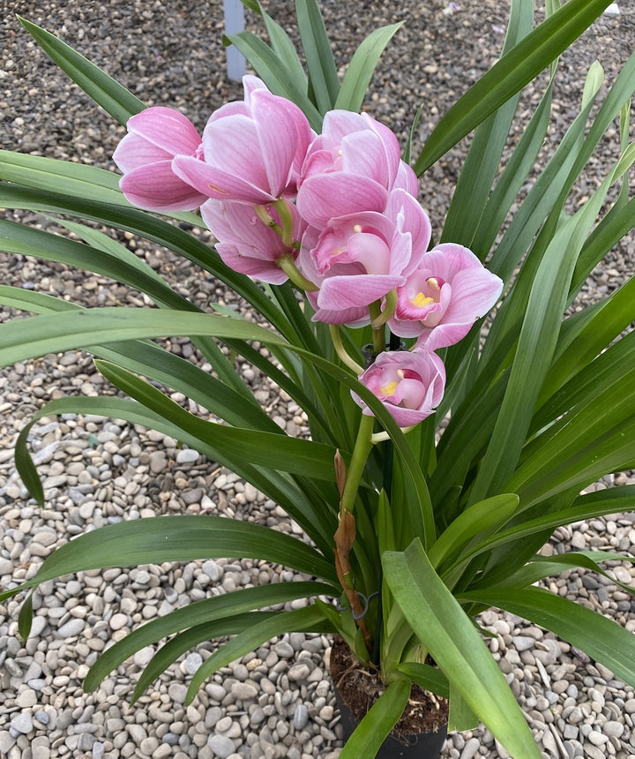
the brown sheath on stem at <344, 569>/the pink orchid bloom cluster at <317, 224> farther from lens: The brown sheath on stem.
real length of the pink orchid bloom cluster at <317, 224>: 24.2 centimeters.
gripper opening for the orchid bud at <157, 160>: 6.5 centimeters.
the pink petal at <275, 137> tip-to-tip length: 6.2 centimeters.
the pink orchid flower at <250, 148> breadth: 7.8 centimeters.
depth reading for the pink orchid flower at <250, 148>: 68.5 centimeters.
